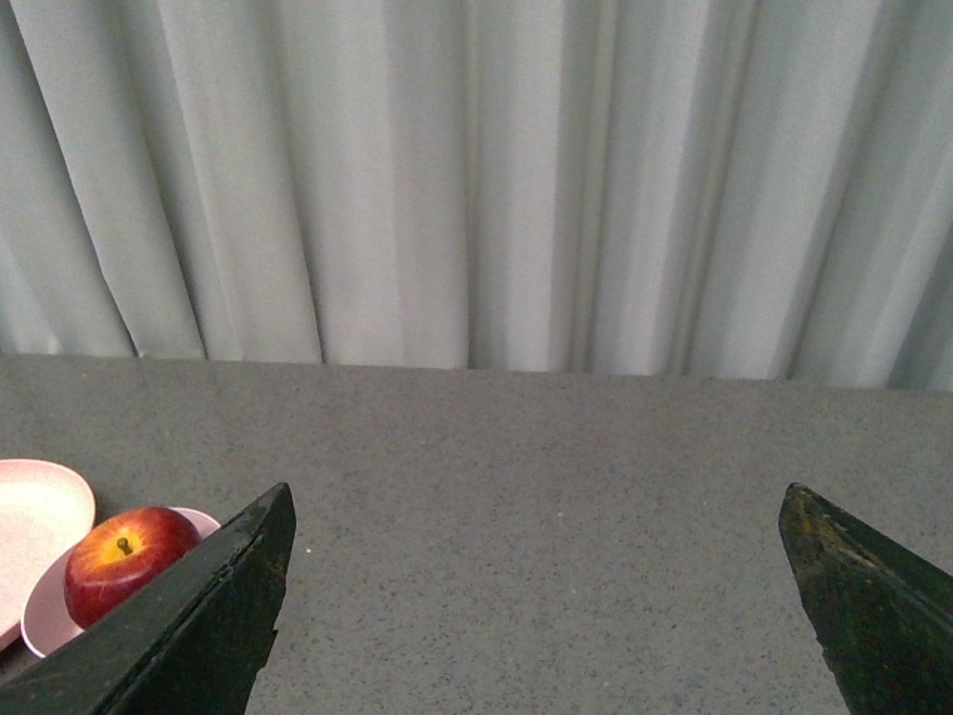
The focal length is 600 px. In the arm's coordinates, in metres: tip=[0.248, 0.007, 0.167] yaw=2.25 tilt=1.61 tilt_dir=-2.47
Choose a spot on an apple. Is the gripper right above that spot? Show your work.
Apple: pixel (140, 542)
Where the gripper would land: below the picture
Offset right in the picture ≈ -0.218 m
Offset up in the picture ≈ 0.189 m
Picture right, in the arm's axes = (cos(yaw), sin(yaw)) = (cos(2.25), sin(2.25)) = (-0.628, 0.778)
Picture up, in the arm's axes = (-sin(yaw), cos(yaw)) = (-0.778, -0.628)
Move = offset right × picture right + offset up × picture up = -0.218 × (-0.628, 0.778) + 0.189 × (-0.778, -0.628) = (-0.010, -0.288) m
Goal = tip + move = (0.248, 0.007) + (-0.010, -0.288) = (0.238, -0.281) m
Distance to move = √((-0.010)² + (-0.288)²) = 0.288 m
Lined up (within 0.02 m)? 0.288 ≥ 0.02, so no
